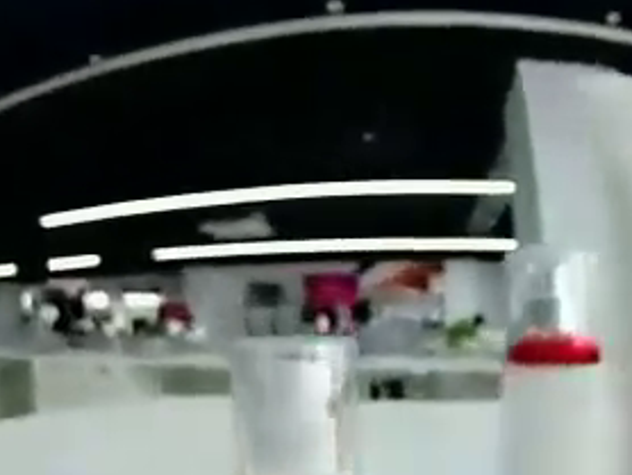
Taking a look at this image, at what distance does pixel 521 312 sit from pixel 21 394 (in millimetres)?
3593

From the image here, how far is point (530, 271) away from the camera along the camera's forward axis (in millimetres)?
193

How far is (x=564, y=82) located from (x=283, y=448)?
10.057 feet

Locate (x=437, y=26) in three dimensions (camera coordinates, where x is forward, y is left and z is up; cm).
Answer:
(259.9, -70.1, 127.2)

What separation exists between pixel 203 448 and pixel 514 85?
117.20 inches

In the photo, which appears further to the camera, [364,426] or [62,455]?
[364,426]

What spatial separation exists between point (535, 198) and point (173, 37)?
2.349m

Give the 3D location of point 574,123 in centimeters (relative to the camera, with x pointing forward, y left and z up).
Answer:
(249.4, -148.2, 73.3)

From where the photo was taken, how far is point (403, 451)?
0.498 m

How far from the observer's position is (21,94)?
2995mm

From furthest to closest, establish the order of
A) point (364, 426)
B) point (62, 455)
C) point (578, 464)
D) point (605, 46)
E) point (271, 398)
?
point (605, 46), point (364, 426), point (62, 455), point (578, 464), point (271, 398)

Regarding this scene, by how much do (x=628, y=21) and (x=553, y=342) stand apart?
9.660 ft

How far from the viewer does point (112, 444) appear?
1.629 feet

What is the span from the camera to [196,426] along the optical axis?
0.641m

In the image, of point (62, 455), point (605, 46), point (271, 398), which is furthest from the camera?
point (605, 46)

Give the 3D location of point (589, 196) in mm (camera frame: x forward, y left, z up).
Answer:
(2390, -1511, 298)

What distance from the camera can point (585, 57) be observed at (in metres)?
2.584

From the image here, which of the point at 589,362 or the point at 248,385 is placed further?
the point at 589,362

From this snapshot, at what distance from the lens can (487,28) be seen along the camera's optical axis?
2532mm

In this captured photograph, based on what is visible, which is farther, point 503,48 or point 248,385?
point 503,48

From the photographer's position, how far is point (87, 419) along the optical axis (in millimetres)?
652

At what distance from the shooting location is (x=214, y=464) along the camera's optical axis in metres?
0.434

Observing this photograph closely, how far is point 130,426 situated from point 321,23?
2.492m
